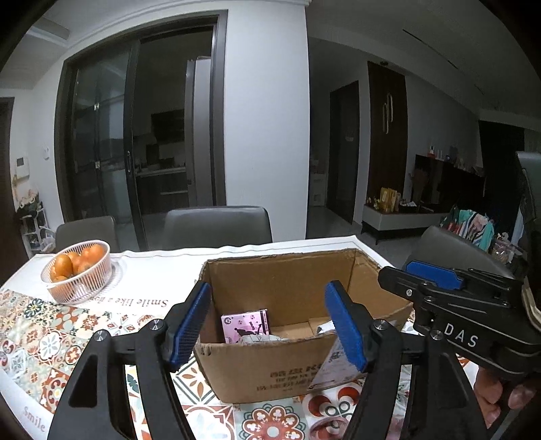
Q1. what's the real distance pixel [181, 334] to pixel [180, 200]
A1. 3.38 meters

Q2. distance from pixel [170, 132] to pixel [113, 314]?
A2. 3.26 meters

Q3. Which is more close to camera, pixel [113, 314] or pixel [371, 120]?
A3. pixel [113, 314]

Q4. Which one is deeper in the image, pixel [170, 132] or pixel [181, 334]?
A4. pixel [170, 132]

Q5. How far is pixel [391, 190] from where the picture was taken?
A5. 2.11 meters

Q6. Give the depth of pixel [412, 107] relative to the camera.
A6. 2.00 meters

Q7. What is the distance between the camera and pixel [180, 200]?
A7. 3.12 meters

